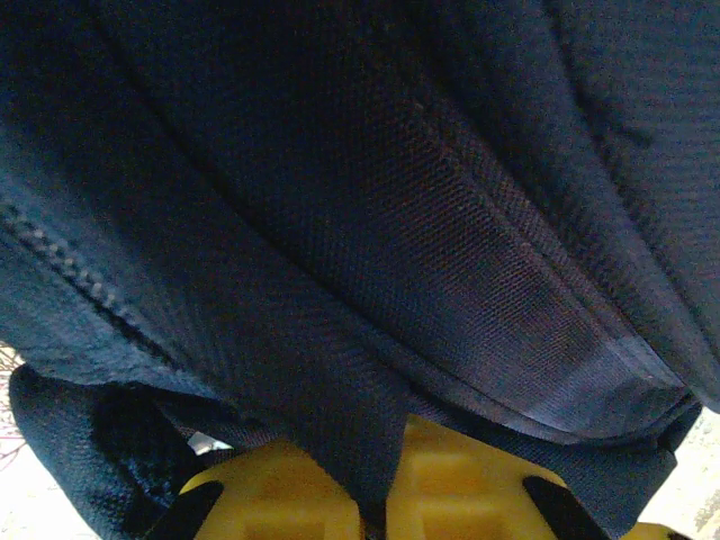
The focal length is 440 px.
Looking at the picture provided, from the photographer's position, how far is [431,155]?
0.211 feet

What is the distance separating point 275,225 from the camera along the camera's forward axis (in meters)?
0.066

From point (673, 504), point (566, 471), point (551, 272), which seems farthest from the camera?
point (673, 504)

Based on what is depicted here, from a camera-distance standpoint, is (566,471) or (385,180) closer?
(385,180)

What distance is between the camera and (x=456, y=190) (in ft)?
0.223

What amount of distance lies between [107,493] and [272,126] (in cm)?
7.1

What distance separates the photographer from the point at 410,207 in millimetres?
68

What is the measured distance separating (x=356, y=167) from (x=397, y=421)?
42mm

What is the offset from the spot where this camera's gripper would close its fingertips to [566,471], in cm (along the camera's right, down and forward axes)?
(5.3, 2.0, 2.4)

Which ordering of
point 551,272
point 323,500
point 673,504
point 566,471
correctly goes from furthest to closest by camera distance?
1. point 673,504
2. point 566,471
3. point 551,272
4. point 323,500

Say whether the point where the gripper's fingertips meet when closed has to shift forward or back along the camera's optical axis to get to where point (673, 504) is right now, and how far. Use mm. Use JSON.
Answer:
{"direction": "forward", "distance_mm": 298}

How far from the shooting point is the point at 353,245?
69 mm

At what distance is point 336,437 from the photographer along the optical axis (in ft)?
0.216

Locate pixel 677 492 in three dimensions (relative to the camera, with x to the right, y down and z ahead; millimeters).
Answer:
(280, 198, 388)

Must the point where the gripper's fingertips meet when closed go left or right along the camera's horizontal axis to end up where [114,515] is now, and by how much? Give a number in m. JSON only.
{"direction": "left", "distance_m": 0.047}

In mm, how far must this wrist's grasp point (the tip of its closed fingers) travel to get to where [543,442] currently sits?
50

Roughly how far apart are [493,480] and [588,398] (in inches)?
2.22

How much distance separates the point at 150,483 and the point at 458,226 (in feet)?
0.230

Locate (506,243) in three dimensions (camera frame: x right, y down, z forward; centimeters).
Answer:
(2.4, -0.5, 7.5)

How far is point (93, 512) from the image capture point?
80 mm

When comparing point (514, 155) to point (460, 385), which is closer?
point (514, 155)

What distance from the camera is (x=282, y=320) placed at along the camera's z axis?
0.063m

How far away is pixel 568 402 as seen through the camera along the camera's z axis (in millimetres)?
104

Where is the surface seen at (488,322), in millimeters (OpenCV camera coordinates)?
(24, 10, 83)

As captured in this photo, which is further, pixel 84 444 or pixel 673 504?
pixel 673 504

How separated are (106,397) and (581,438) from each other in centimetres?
11.5

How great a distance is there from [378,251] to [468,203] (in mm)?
16
